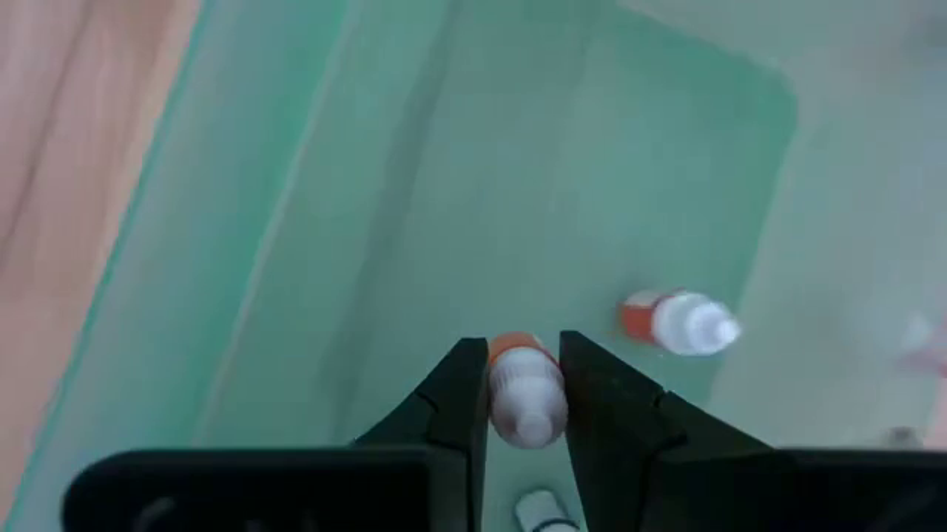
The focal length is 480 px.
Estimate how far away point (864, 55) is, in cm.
18.4
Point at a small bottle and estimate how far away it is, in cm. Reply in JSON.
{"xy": [672, 319], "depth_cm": 14.0}
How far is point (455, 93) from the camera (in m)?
0.166
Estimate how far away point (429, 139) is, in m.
0.165
